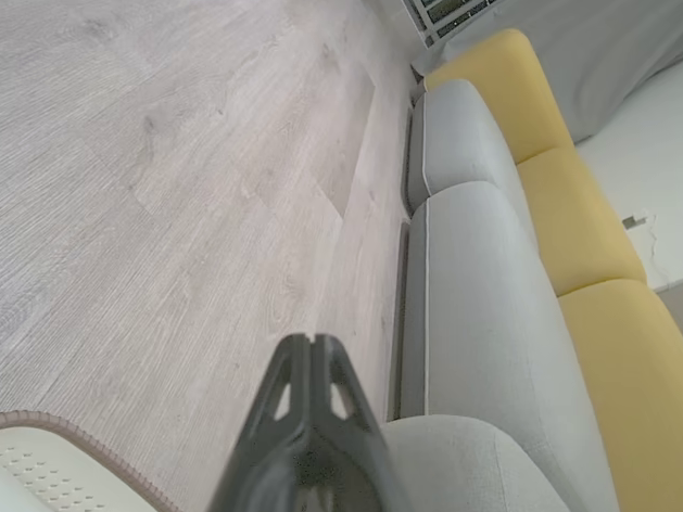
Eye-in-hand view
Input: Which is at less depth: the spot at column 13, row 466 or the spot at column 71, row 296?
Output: spot at column 13, row 466
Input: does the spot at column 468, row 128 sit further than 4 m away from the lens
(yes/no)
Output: No.
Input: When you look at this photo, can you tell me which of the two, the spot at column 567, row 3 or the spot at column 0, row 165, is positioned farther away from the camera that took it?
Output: spot at column 567, row 3
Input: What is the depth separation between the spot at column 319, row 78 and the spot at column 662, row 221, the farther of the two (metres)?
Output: 0.71
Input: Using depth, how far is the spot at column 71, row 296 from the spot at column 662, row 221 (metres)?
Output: 2.62
